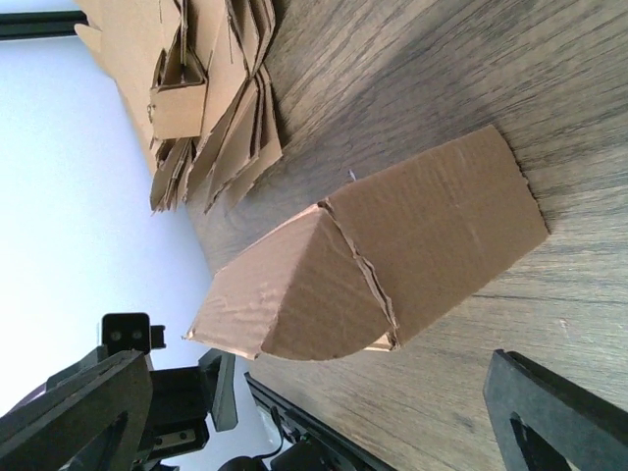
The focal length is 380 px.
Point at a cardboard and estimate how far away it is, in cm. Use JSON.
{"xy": [354, 275], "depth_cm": 11.5}
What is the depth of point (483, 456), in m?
0.241
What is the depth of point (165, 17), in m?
0.392
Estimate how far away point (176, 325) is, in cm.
72.1
